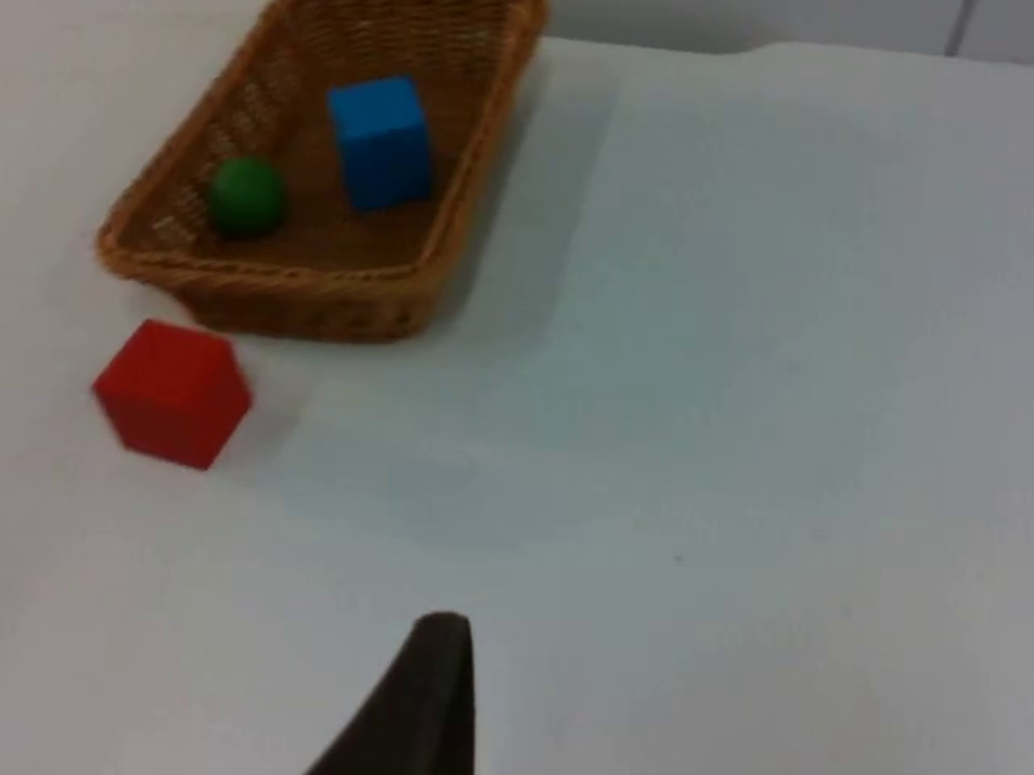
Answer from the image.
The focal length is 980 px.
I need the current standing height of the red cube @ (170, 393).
Roughly 50 millimeters

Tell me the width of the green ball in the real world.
Roughly 42 millimeters

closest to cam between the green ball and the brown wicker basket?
The brown wicker basket

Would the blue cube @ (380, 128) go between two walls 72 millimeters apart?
Yes

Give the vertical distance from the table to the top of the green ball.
Roughly 54 millimeters

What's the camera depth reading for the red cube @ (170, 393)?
Roughly 459 millimeters

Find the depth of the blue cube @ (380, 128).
Roughly 552 millimeters

